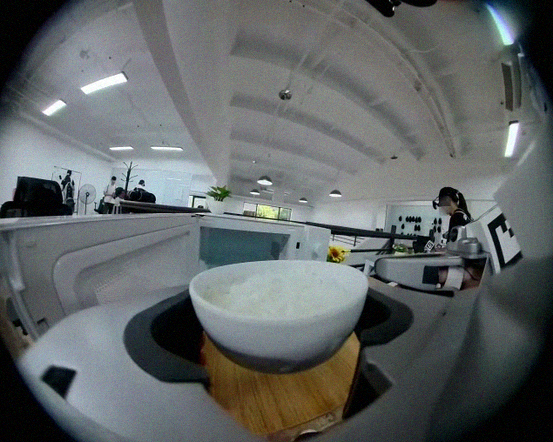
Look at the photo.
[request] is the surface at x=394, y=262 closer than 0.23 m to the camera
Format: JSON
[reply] {"answer": true}
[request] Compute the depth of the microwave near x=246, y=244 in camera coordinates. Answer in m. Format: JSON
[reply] {"answer_m": 0.63}
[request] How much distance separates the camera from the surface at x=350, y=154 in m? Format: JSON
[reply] {"answer_m": 3.92}
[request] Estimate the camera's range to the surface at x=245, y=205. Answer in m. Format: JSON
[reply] {"answer_m": 5.91}
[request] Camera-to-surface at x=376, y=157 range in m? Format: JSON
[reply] {"answer_m": 3.74}
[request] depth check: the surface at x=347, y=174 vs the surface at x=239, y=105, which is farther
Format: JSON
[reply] {"answer": "surface at x=347, y=174"}
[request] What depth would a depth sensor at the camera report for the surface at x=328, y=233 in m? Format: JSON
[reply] {"answer_m": 0.44}
